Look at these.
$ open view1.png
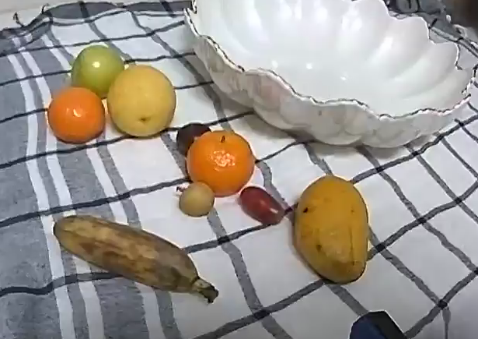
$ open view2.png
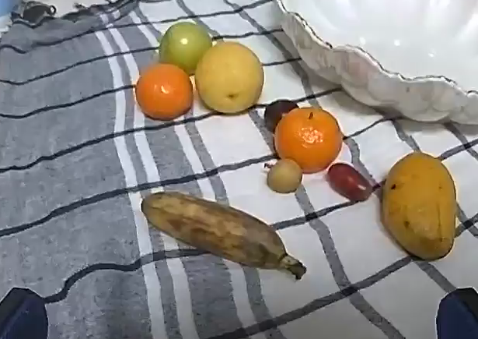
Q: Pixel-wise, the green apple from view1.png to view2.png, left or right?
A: Right.
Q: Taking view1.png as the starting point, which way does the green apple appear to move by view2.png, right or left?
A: Right.
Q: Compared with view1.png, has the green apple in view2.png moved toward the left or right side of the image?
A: Right.
